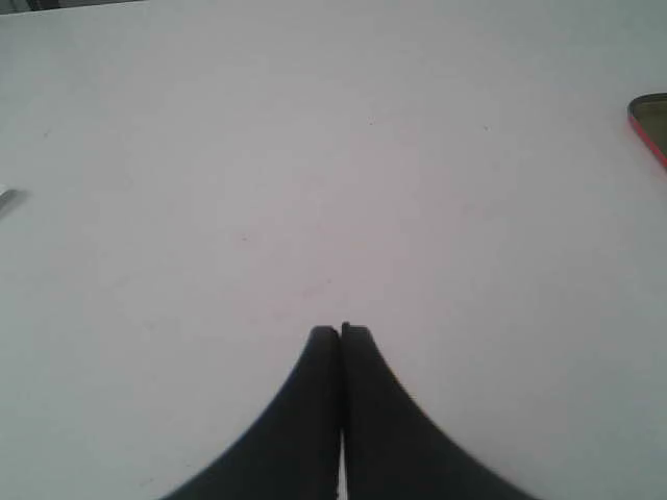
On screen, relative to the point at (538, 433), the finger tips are higher.
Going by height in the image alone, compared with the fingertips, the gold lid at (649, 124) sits higher.
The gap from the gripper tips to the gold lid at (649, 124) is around 353 mm.
